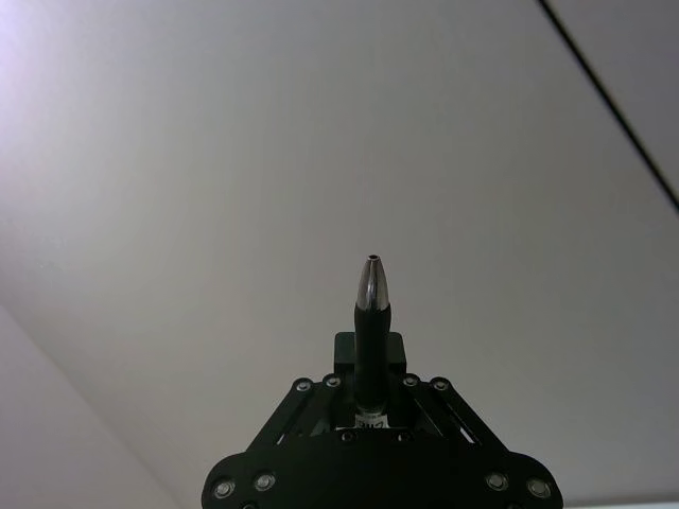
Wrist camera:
### Of pixel (219,212) and the pen near (371,329), which sits deeper in the scene? Use a full sentence.
Comparing pixel (219,212) with the pen near (371,329), the object at greater depth is pixel (219,212).

### What's the distance to pixel (568,69) from the camera position? Use a full sentence.
The estimated depth of pixel (568,69) from the camera is 25.0 cm.

### Which sits closer to the camera, pixel (522,295) or pixel (632,205), in this frame? Use a full sentence.
From the camera's viewpoint, the closer of pixel (522,295) and pixel (632,205) is pixel (632,205).

### What's the z-distance of pixel (393,197) from the camera? Use a full sentence.
From the lens, pixel (393,197) is about 34.1 cm away.

